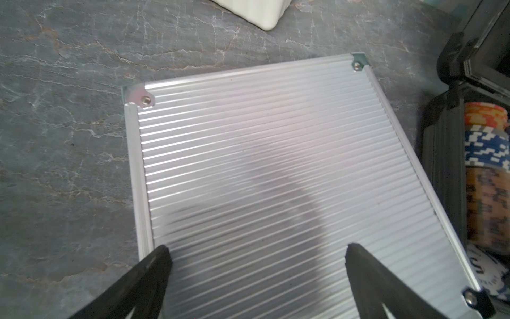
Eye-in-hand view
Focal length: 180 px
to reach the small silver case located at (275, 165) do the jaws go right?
Yes.
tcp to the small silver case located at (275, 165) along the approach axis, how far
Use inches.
About 1.9 inches.
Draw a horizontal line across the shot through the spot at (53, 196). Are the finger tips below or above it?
Below.
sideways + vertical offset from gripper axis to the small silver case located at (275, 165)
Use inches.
0.5 inches to the right / 1.0 inches up.
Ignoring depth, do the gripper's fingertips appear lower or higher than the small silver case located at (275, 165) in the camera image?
Lower.
